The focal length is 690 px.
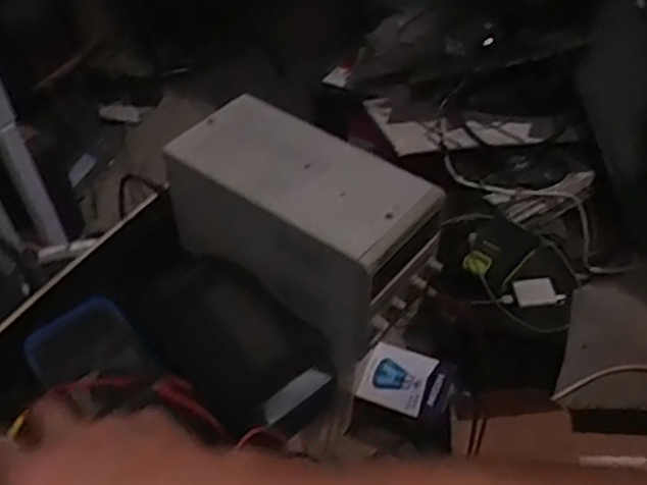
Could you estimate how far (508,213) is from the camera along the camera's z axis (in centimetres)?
105.4

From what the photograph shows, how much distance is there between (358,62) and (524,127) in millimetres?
309

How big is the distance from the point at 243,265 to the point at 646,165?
733mm

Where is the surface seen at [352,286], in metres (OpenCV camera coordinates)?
(0.026, 0.040, 0.622)

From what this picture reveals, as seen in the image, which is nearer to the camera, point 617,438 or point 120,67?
point 617,438

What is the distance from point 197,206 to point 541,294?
0.484m

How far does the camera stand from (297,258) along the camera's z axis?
25.62 inches

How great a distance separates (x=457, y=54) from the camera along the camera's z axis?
103.8cm

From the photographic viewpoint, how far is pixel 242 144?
0.711m

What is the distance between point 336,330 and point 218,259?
0.153 metres

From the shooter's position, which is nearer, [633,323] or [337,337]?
[337,337]

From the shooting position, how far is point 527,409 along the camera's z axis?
90.6 centimetres

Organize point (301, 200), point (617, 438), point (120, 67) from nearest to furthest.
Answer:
point (301, 200) < point (617, 438) < point (120, 67)

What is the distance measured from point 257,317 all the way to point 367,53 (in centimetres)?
64.7

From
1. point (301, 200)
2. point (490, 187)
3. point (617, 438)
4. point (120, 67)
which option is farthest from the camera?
point (120, 67)

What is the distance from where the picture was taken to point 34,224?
1.165 m

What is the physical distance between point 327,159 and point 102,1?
4.117 feet

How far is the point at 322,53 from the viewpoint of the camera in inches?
52.37

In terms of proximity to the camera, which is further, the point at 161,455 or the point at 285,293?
the point at 285,293

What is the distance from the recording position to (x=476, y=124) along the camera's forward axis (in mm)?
1057

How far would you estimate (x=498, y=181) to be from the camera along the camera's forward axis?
1080 millimetres

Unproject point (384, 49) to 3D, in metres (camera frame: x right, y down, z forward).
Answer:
(0.101, -0.322, 1.152)

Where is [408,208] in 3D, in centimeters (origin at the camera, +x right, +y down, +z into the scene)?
(7.9, -3.2, 64.0)
